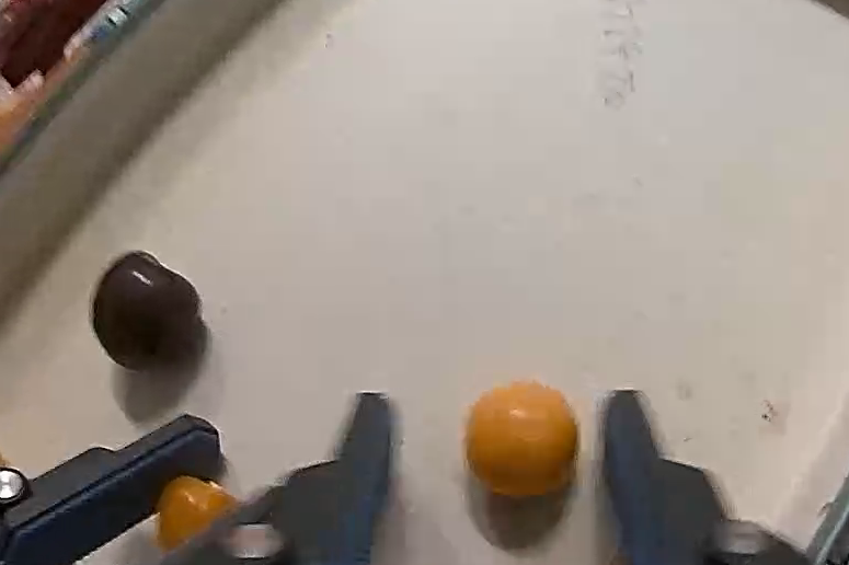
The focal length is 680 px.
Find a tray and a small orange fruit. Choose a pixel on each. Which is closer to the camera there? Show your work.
Tray: at (586, 101), depth ≈ 16.8 cm
Small orange fruit: at (519, 427), depth ≈ 11.5 cm
Comparison: 11.5 < 16.8
Closer to the camera: small orange fruit
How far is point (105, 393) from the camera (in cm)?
15.2
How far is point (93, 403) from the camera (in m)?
0.151
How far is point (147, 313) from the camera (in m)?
0.138
